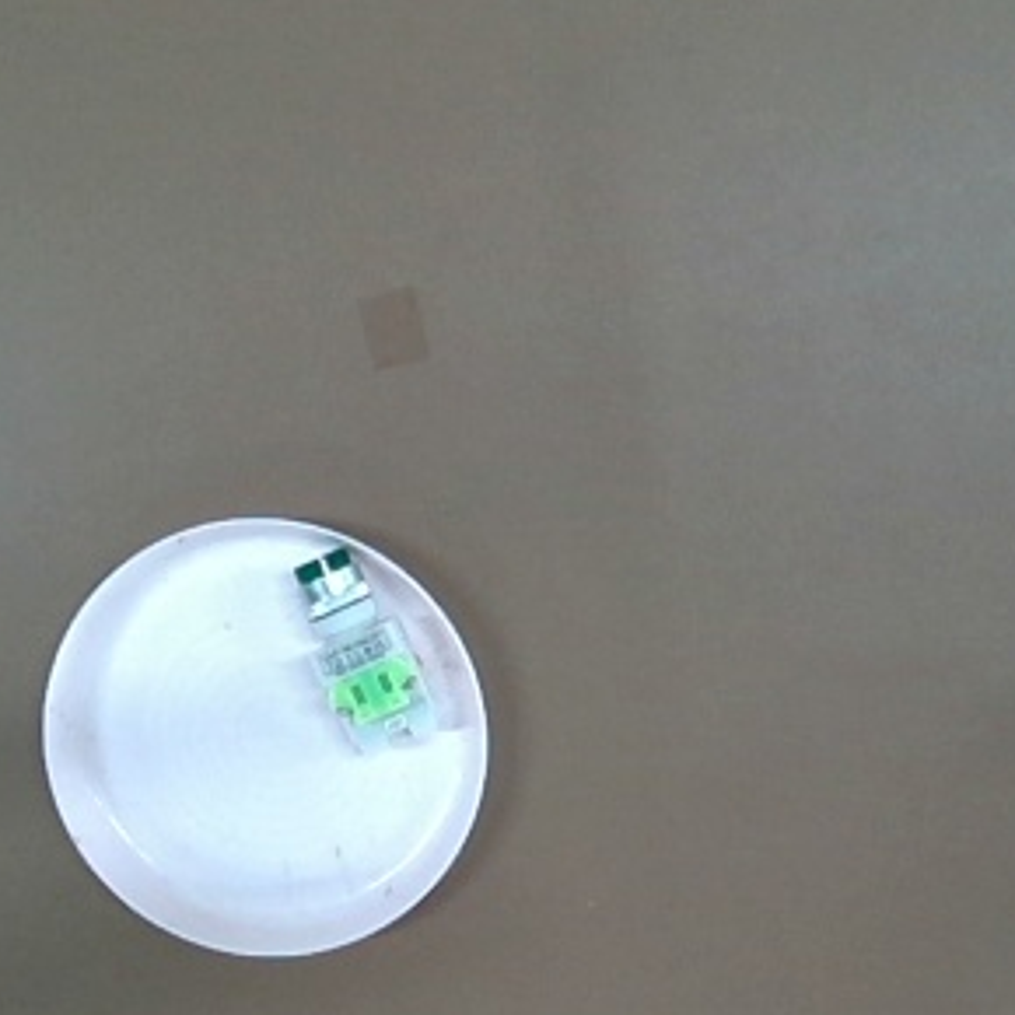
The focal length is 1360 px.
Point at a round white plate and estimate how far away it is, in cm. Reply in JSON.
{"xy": [218, 799], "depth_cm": 58.0}
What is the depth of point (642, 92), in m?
0.538
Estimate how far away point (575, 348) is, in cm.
55.3
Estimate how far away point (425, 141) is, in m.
0.544
